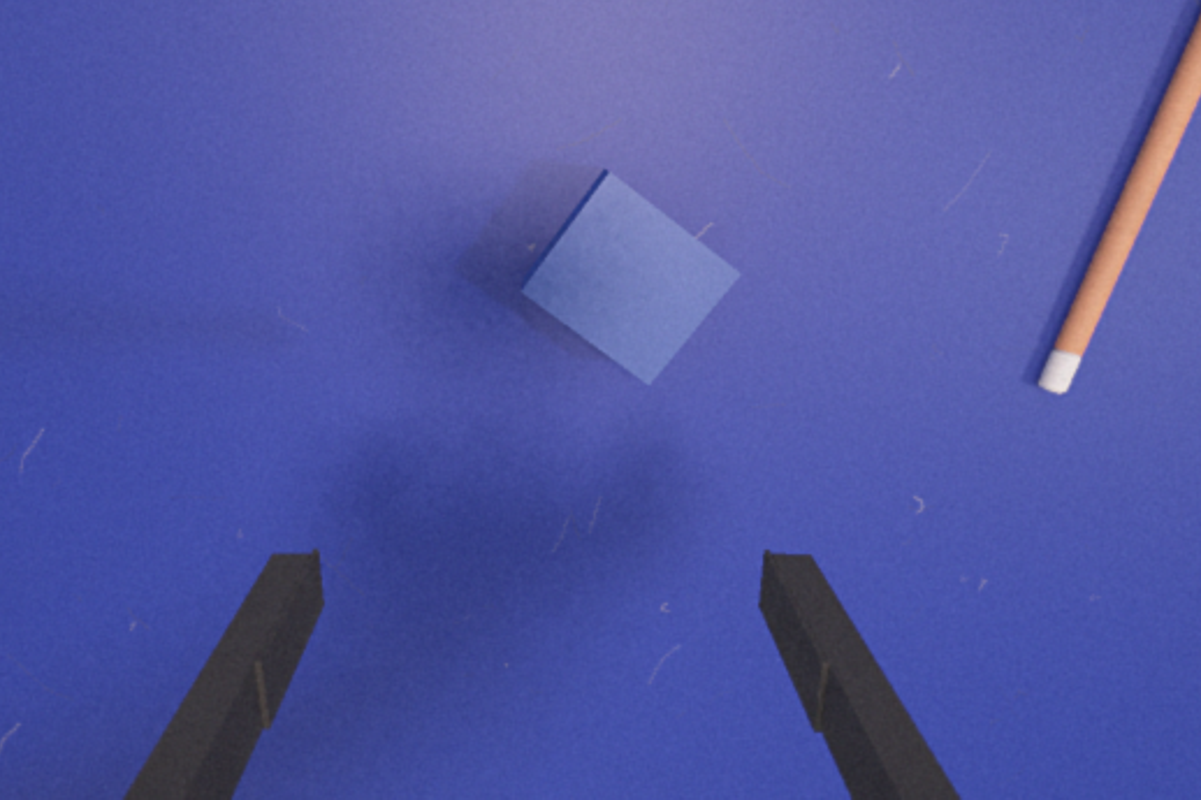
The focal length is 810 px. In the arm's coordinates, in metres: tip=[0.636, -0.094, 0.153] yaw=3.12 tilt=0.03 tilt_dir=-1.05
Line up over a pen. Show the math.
Pen: pixel (1146, 177)
Where the gripper would land: (546, 359)
Gap right in the picture ≈ 0.168 m
Gap up in the picture ≈ 0.056 m
Picture right, in the arm's axes = (cos(yaw), sin(yaw)) = (cos(3.12), sin(3.12)) = (-1.000, 0.022)
Picture up, in the arm's axes = (-sin(yaw), cos(yaw)) = (-0.022, -1.000)
Move = gap right × picture right + gap up × picture up = 0.168 × (-1.000, 0.022) + 0.056 × (-0.022, -1.000) = (-0.169, -0.052) m
New position = tip + move = (0.636, -0.094) + (-0.169, -0.052) = (0.467, -0.146) m
Length of the move = √((-0.169)² + (-0.052)²) = 0.177 m
Lined up before the move (within 0.02 m)? 0.177 ≥ 0.02, so no
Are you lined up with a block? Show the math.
Block: pixel (627, 277)
Where the gripper would land: (546, 359)
Gap right in the picture ≈ 0.022 m
Gap up in the picture ≈ 0.030 m
Picture right, in the arm's axes = (cos(yaw), sin(yaw)) = (cos(3.12), sin(3.12)) = (-1.000, 0.022)
Picture up, in the arm's axes = (-sin(yaw), cos(yaw)) = (-0.022, -1.000)
Move = gap right × picture right + gap up × picture up = 0.022 × (-1.000, 0.022) + 0.030 × (-0.022, -1.000) = (-0.023, -0.030) m
New position = tip + move = (0.636, -0.094) + (-0.023, -0.030) = (0.613, -0.124) m
Length of the move = √((-0.023)² + (-0.030)²) = 0.038 m
Lined up (within 0.02 m)? 0.038 ≥ 0.02, so no
